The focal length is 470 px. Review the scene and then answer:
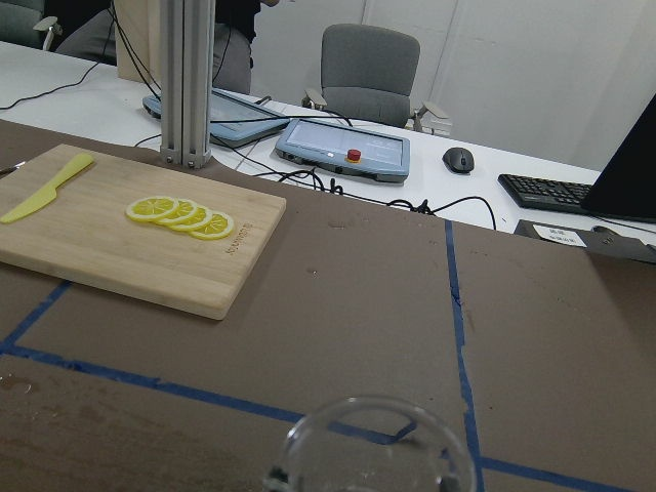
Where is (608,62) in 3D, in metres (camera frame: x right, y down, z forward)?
(1.347, -0.881, 2.279)

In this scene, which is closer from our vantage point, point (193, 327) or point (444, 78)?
point (193, 327)

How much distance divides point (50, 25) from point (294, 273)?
7.430 feet

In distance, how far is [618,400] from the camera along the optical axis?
1.515ft

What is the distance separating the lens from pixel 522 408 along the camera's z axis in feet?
1.416

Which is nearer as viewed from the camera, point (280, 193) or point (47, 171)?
point (47, 171)

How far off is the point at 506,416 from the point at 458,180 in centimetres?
75.4

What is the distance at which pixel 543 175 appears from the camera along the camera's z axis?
48.16 inches

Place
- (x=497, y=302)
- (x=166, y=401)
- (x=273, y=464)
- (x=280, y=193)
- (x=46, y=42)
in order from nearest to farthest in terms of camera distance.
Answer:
(x=273, y=464) → (x=166, y=401) → (x=497, y=302) → (x=280, y=193) → (x=46, y=42)

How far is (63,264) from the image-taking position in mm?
459

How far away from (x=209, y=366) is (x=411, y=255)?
0.305m

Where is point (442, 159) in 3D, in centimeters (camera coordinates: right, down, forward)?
(28.5, -21.5, 119.8)

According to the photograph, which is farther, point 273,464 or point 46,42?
point 46,42

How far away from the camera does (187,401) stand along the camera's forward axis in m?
0.378

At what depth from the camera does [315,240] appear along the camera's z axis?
23.76 inches

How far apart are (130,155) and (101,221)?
194 millimetres

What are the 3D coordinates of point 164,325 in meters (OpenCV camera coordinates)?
(-0.153, 0.075, 0.441)

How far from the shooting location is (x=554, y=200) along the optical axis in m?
1.060

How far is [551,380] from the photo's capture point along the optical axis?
1.538ft

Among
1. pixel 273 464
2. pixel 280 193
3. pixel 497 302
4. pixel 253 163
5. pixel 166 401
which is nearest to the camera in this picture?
pixel 273 464

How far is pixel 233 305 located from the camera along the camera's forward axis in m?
0.478

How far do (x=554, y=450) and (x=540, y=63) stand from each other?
7.741ft

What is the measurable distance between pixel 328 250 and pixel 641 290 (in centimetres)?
42.9
